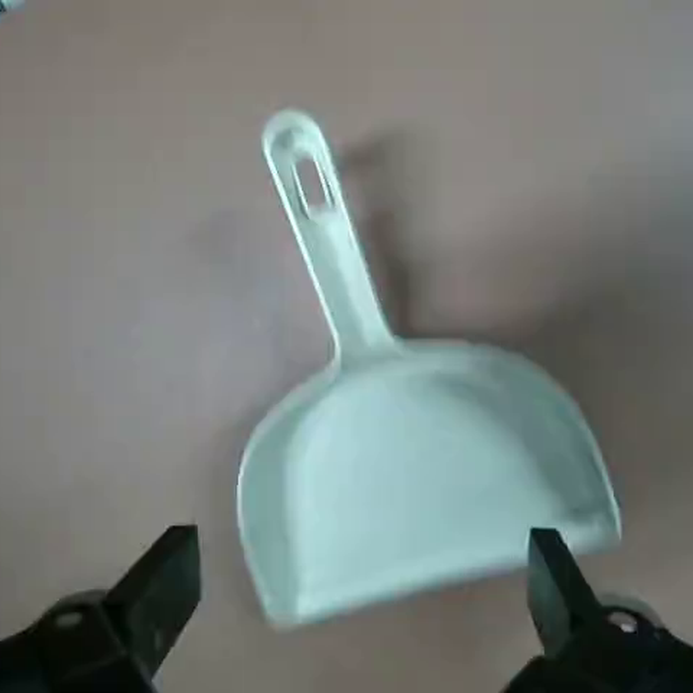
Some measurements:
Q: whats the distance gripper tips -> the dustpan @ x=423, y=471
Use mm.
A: 221 millimeters from the fingertips.
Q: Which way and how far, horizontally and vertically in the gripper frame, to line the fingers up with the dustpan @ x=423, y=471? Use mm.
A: Move 23 millimeters right and 54 millimeters down.
